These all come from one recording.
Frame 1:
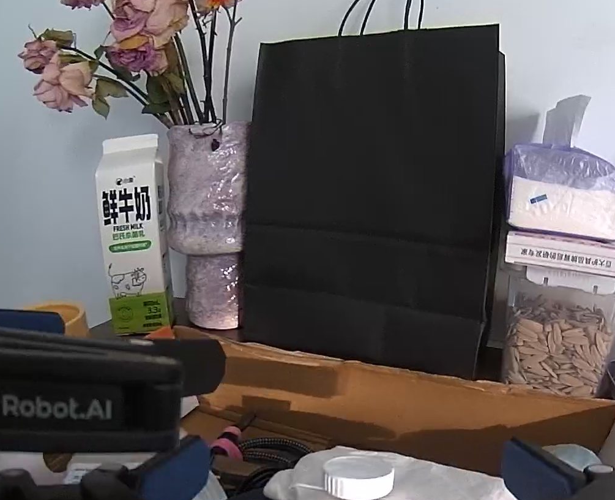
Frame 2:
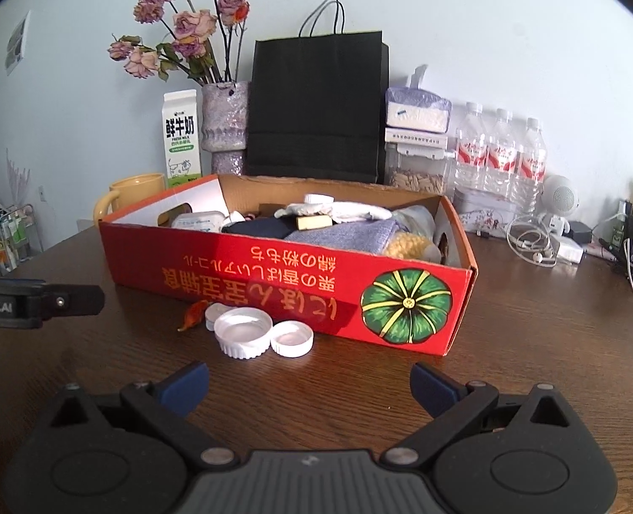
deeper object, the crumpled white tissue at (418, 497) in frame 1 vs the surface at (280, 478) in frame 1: surface at (280, 478) in frame 1
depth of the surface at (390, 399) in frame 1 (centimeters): 27.1
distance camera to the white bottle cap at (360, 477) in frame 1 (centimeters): 16.5
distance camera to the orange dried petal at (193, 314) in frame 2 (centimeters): 23.0
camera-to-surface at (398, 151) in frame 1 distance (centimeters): 39.5
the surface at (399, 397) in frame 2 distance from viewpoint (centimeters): 17.1
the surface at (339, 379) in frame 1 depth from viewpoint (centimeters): 28.5
